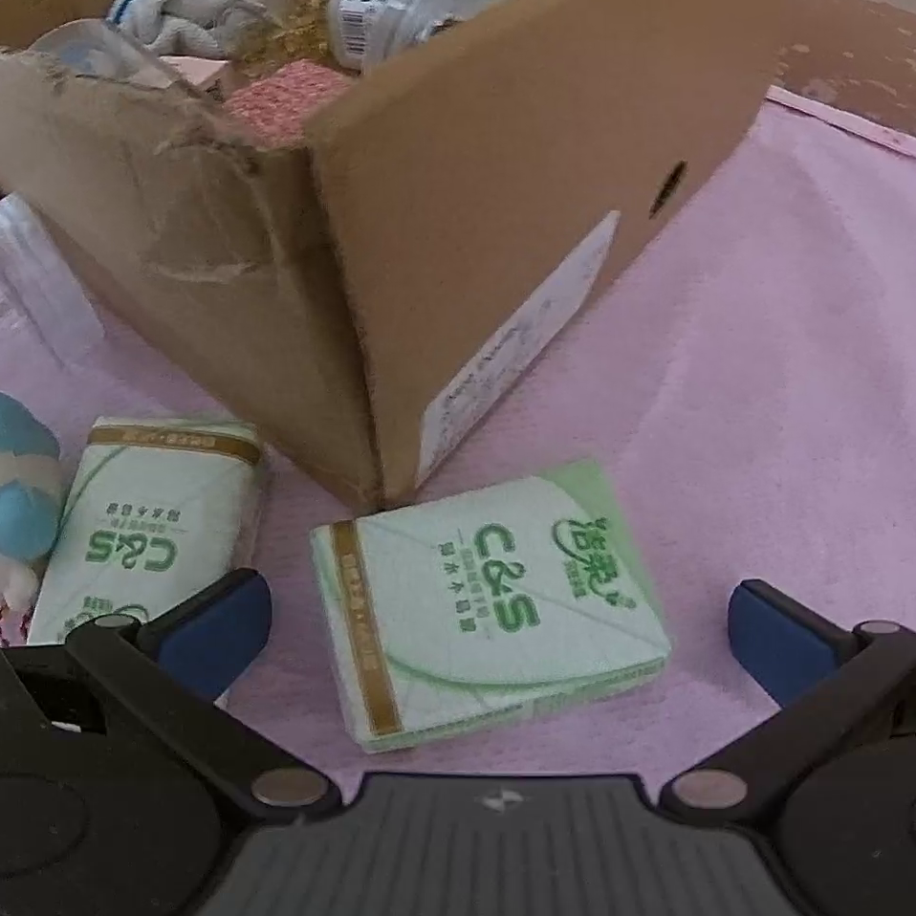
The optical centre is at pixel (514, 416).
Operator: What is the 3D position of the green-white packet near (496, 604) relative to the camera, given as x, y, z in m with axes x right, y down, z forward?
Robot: (-0.001, 0.035, 0.130)
